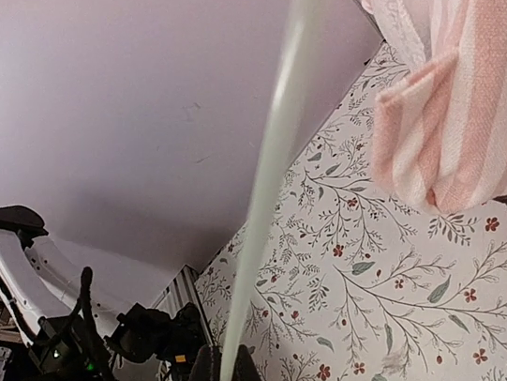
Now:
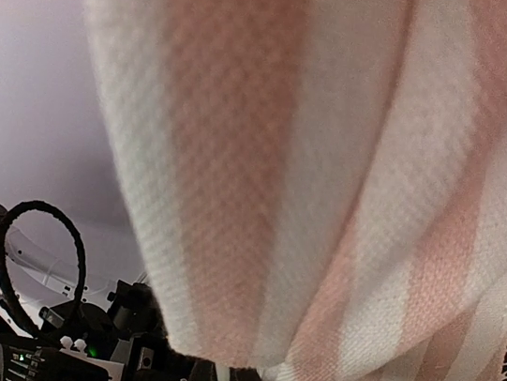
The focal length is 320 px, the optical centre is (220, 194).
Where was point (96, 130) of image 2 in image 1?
[109, 172]
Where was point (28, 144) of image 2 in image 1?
[46, 181]
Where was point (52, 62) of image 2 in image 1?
[71, 106]
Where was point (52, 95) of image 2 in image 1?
[70, 136]
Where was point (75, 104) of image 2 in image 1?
[91, 146]
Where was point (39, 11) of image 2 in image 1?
[62, 59]
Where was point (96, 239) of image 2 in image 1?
[105, 276]
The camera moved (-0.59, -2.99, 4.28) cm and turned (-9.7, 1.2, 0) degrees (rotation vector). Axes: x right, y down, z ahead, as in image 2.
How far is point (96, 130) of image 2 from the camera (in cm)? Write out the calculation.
Same point in image 1: (109, 172)
Lens distortion: too large to triangulate
Depth by eye ≈ 54.0 cm
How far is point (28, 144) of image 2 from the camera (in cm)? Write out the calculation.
Same point in image 1: (46, 181)
Lens distortion: too large to triangulate
Depth by eye ≈ 51.4 cm
